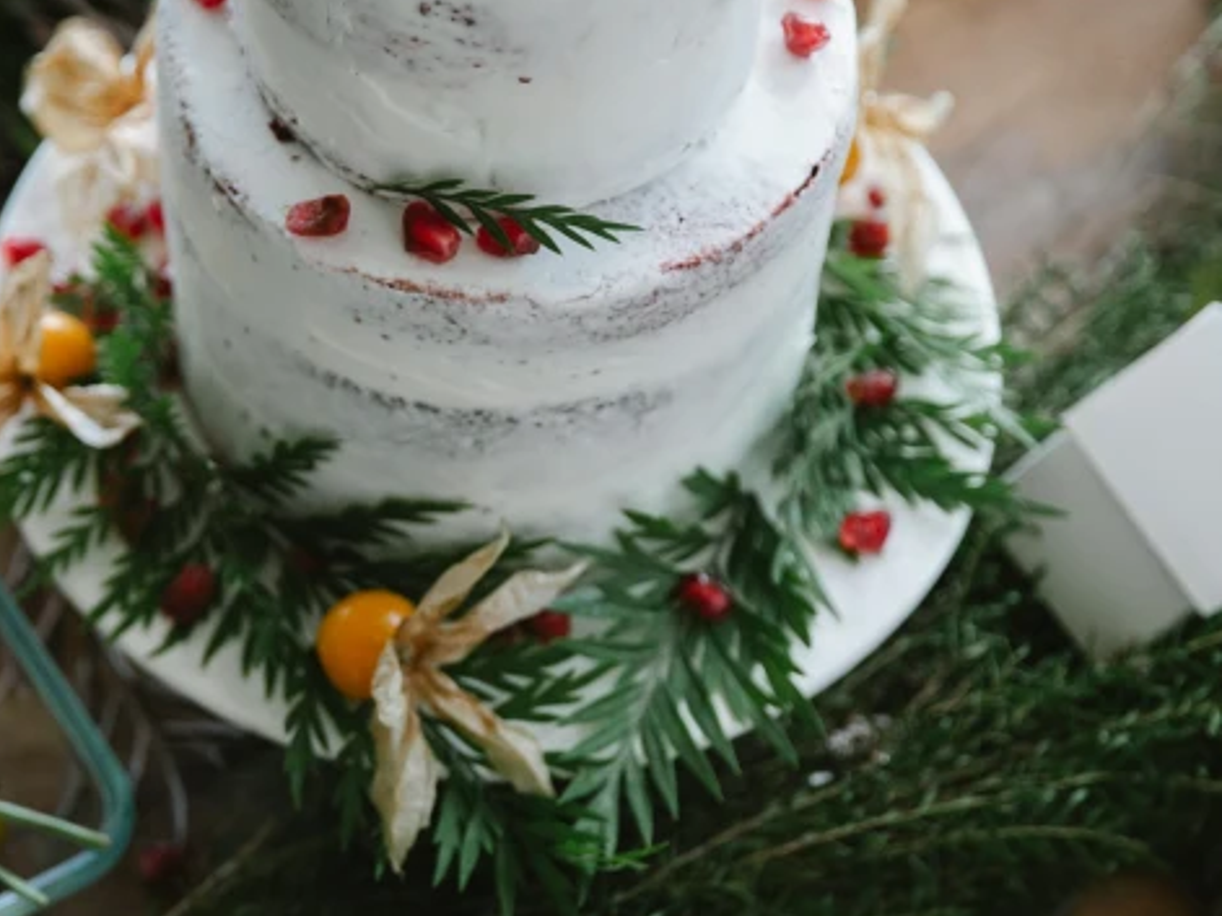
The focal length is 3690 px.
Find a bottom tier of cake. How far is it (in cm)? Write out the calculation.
Location: (496, 328)
Endpoints: (180, 312), (818, 276)
Size in the image = sqrt((818 - 180)^2 + (312 - 276)^2) = 639 px
Physical size: about 12.5 cm
Distance = focal length * physical size / size in the image = 3690 * 12.5 / 639 = 72.2 cm
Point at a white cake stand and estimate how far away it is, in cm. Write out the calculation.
Location: (847, 585)
Endpoints: (37, 515), (963, 515)
Size in the image = 963 - 37 = 926 px
Physical size: about 19.8 cm
Distance = focal length * physical size / size in the image = 3690 * 19.8 / 926 = 78.9 cm
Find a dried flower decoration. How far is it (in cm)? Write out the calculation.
Location: (444, 699)
Endpoints: (393, 867), (507, 535)
Size in the image = sqrt((507 - 393)^2 + (867 - 535)^2) = 351 px
Physical size: about 7.0 cm
Distance = focal length * physical size / size in the image = 3690 * 7.0 / 351 = 73.6 cm
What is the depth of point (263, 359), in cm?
74.2
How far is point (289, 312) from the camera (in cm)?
72.3
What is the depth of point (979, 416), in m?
0.793
